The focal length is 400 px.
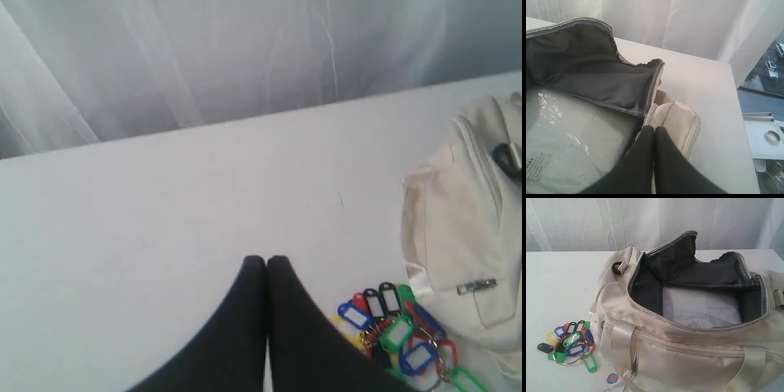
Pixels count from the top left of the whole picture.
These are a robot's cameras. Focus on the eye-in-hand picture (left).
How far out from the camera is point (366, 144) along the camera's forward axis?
2.406 ft

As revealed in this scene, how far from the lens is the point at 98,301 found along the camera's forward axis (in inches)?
23.39

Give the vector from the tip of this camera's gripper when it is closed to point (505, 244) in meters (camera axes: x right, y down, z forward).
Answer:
(0.222, 0.029, 0.249)

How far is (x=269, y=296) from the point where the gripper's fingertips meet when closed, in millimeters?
29

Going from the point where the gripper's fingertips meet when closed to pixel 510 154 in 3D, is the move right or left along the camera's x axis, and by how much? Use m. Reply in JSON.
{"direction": "right", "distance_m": 0.264}

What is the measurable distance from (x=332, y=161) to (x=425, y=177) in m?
0.166

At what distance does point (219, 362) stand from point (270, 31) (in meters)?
0.796

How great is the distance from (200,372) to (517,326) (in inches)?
16.85

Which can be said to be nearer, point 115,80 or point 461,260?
point 461,260

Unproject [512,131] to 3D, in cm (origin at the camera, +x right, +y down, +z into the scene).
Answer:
(28.1, -5.2, 45.1)

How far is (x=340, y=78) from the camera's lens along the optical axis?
0.886 m

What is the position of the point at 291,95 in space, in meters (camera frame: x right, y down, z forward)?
(0.073, -0.186, 0.910)

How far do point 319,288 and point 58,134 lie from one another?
71.0cm

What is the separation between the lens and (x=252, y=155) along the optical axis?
76.5cm

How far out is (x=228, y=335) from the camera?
0.076 m

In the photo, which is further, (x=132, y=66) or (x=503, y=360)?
(x=132, y=66)

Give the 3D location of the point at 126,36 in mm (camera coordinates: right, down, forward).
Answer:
(-253, -267, 767)

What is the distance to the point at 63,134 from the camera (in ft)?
3.061

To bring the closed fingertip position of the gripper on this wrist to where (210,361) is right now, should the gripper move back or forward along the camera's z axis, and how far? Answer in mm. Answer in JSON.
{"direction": "back", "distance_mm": 52}

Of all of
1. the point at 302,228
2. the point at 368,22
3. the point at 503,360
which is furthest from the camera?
the point at 368,22

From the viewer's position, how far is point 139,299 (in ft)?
1.923

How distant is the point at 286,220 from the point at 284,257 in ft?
0.250

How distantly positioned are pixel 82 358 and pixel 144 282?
0.403 feet

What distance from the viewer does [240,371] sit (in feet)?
0.209

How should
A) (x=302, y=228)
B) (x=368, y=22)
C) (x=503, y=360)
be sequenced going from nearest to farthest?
(x=503, y=360) < (x=302, y=228) < (x=368, y=22)

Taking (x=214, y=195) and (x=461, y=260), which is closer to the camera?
(x=461, y=260)

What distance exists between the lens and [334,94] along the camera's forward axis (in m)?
0.915
